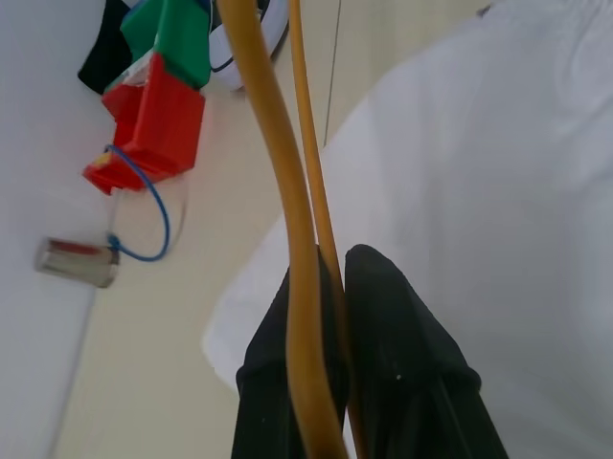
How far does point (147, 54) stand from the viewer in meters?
0.44

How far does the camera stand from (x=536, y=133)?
0.601 feet

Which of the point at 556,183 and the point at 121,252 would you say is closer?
the point at 556,183

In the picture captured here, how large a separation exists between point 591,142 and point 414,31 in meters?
0.16

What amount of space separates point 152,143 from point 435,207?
326 millimetres

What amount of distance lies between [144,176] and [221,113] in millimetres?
117

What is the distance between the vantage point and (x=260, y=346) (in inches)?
2.60

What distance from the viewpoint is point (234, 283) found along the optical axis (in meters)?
0.32

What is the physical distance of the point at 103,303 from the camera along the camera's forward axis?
1.644 feet

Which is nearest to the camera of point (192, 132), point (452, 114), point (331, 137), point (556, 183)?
point (556, 183)

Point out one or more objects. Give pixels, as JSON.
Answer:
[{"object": "wire hanger", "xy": [305, 315]}]

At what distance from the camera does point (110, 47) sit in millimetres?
566

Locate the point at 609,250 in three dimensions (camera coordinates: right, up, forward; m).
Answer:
(0.121, -0.008, 0.148)

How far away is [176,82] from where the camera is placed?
44.9 centimetres

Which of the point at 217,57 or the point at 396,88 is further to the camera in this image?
the point at 217,57

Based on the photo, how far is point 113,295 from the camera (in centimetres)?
48.9

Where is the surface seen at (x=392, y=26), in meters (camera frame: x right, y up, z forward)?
(0.068, 0.160, 0.292)

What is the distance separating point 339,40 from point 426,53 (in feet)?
0.36
